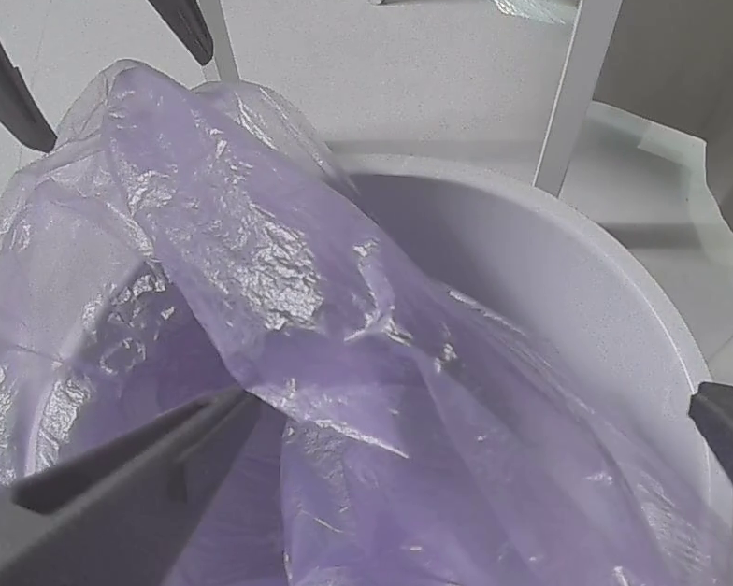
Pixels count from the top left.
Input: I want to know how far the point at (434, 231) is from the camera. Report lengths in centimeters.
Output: around 21.3 centimeters
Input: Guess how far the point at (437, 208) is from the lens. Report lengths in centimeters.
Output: around 20.1 centimeters
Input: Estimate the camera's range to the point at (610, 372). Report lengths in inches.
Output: around 7.0 inches
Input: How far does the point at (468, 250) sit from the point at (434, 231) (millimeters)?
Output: around 18 millimeters
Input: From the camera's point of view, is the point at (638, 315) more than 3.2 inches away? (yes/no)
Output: yes
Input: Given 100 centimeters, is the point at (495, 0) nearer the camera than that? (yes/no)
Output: yes
